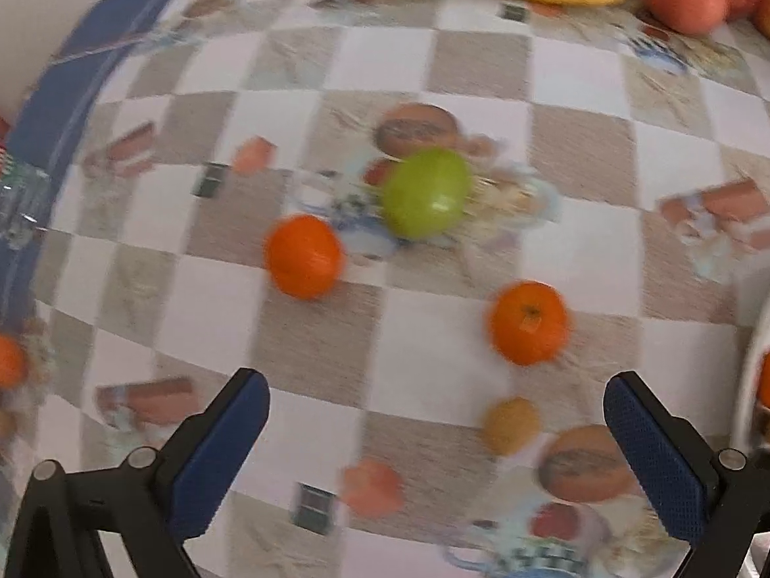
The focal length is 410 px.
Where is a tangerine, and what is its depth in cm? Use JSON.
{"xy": [303, 251], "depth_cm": 17.6}
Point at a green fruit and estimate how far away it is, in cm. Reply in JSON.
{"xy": [424, 191], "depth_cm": 18.3}
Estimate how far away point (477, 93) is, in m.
0.237
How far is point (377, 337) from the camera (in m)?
0.194
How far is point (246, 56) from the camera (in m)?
0.263
